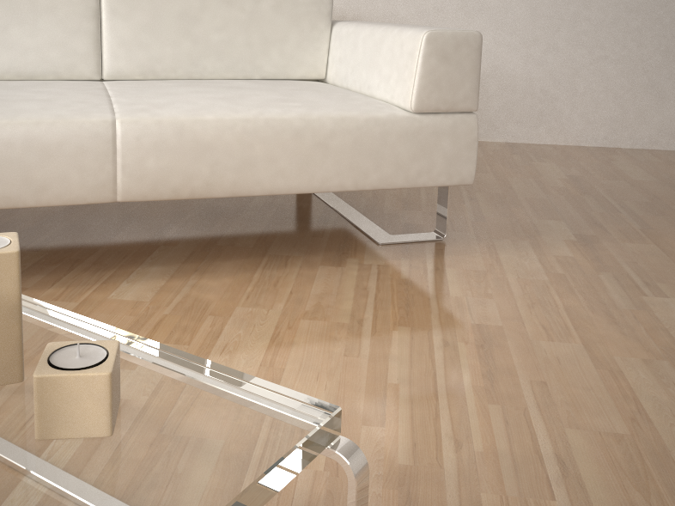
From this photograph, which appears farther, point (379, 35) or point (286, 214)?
point (286, 214)

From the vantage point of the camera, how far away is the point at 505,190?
2.69 metres

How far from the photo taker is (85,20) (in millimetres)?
2042

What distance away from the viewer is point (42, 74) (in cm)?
203

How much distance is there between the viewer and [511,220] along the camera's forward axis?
7.61ft

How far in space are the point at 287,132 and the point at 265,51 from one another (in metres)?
0.63

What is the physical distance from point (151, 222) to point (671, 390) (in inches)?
54.4

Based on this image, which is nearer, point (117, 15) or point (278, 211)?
point (117, 15)

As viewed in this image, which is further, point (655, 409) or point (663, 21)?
point (663, 21)

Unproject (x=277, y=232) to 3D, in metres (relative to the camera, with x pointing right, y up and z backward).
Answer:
(-0.17, 0.06, -2.11)

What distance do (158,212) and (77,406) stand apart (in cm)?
163

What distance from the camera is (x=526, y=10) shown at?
3.42 metres

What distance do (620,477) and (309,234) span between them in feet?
3.76

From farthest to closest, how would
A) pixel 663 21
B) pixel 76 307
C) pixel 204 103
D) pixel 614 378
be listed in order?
pixel 663 21 > pixel 204 103 > pixel 76 307 > pixel 614 378

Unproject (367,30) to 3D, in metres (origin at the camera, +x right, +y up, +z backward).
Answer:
(0.09, 0.62, -2.05)

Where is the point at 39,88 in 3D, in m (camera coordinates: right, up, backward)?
(-0.75, 0.40, -1.81)

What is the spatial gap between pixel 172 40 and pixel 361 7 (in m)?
1.57

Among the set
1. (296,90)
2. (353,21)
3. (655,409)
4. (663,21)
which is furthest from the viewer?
(663,21)

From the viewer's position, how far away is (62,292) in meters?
1.64

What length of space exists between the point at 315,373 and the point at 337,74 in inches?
45.5

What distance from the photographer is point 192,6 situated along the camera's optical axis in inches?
84.3

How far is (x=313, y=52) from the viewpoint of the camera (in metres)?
2.28

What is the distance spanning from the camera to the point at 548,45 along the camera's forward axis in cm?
346
